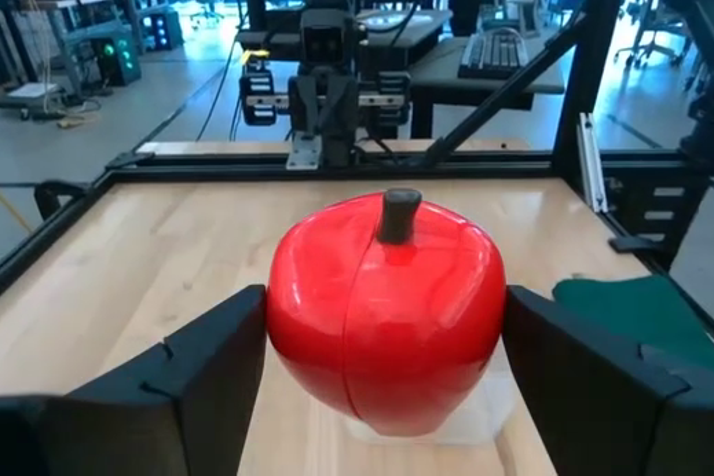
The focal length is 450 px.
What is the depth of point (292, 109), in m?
0.479
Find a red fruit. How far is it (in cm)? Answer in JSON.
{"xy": [388, 289], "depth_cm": 9.0}
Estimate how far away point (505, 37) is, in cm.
124.5
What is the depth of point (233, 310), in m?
0.091
